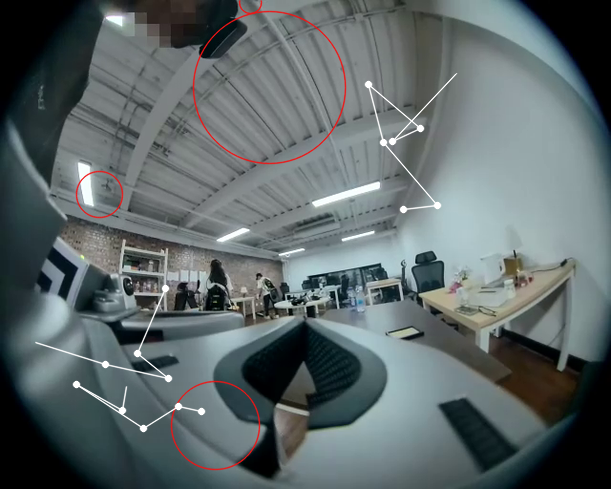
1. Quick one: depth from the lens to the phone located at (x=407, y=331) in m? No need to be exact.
0.5
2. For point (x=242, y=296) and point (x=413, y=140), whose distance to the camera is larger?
point (x=242, y=296)
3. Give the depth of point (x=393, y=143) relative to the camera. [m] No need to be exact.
2.0
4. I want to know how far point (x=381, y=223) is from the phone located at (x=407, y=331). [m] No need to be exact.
4.8
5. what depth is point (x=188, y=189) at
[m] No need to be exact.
2.3
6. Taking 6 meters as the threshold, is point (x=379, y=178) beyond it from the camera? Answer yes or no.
No
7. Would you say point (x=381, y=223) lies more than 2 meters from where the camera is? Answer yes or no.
Yes
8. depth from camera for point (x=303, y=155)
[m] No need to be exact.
1.8
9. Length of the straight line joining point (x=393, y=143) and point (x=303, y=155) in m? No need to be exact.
1.7
